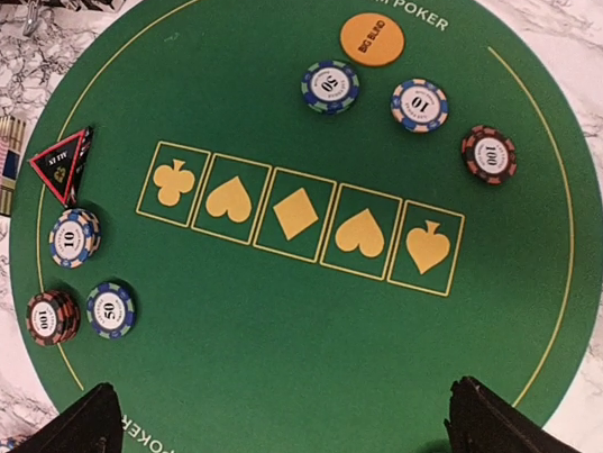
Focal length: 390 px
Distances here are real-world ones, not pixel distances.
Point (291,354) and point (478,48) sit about 0.270 m from each other.
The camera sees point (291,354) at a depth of 0.243 m.
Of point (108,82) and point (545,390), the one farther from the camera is point (108,82).
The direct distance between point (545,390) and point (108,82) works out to 0.419 m.
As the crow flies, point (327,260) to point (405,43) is 0.176 m.
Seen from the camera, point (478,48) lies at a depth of 0.266 m.
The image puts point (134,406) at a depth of 0.242 m.
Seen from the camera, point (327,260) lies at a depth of 0.250 m.
